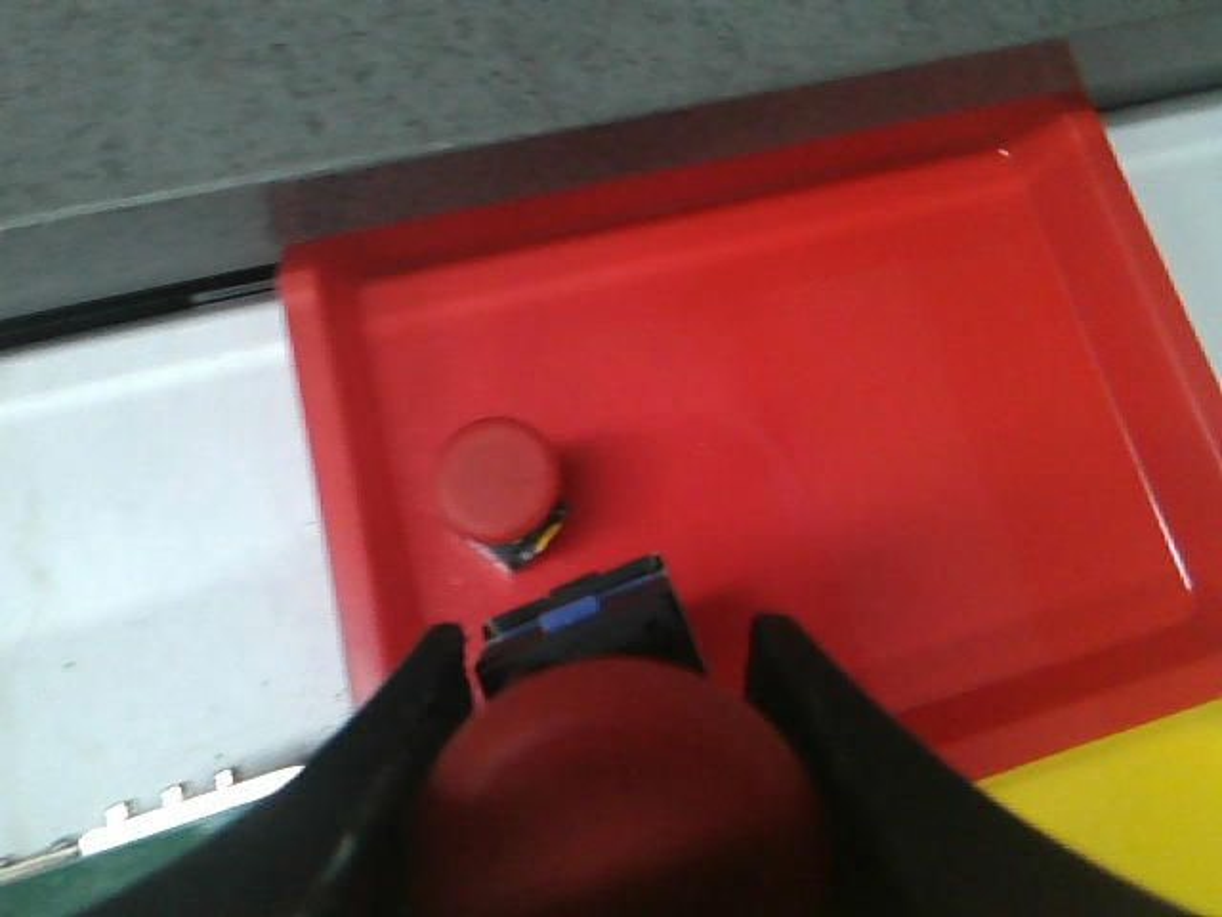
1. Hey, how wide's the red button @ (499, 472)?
1.5 inches
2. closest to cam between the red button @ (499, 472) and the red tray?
the red button
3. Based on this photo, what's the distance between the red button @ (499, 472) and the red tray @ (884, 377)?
7.1 inches
